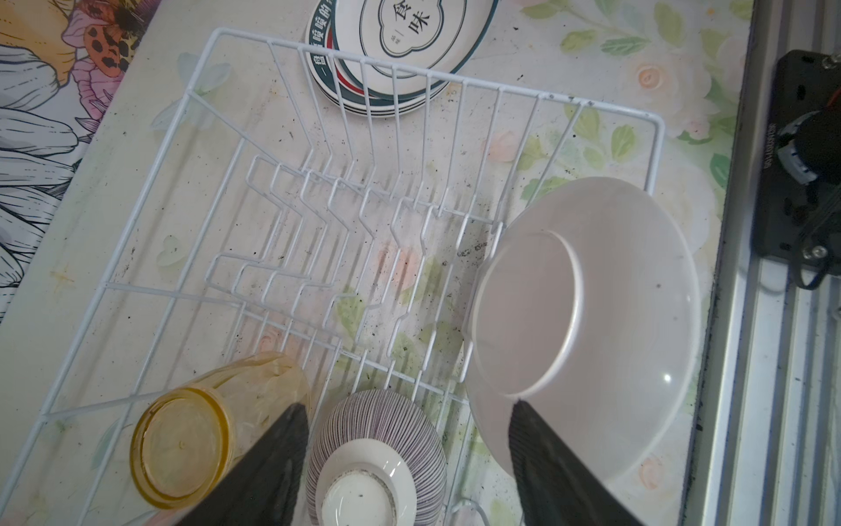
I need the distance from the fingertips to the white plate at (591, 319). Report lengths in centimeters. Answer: 10.0 cm.
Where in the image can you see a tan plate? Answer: Not in frame.
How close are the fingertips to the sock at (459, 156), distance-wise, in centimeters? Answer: Not in the image.
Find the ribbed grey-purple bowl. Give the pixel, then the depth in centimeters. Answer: (378, 437), 20.7 cm
